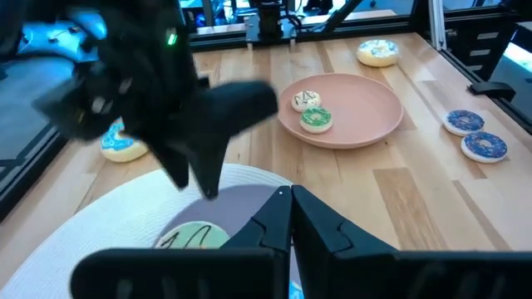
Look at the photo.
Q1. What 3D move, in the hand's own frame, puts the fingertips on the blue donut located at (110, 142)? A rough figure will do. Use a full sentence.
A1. The gripper should go 10 inches left, 3 inches down and 11 inches forward.

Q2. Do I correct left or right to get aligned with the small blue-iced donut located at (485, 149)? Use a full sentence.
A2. To grasp the small blue-iced donut located at (485, 149), the jaws have to slide right.

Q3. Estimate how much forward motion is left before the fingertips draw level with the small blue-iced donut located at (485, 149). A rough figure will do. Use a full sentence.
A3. To be level with the small blue-iced donut located at (485, 149), the gripper must still advance 9 inches.

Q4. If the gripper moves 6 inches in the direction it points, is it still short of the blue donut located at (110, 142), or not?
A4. yes

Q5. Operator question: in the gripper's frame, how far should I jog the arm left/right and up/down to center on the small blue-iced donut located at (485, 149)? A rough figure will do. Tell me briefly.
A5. The gripper should go 11 inches right and 2 inches down.

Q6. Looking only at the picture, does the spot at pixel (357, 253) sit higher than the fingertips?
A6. No.

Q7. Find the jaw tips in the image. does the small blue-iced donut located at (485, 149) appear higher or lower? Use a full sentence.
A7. The small blue-iced donut located at (485, 149) is higher in the image.

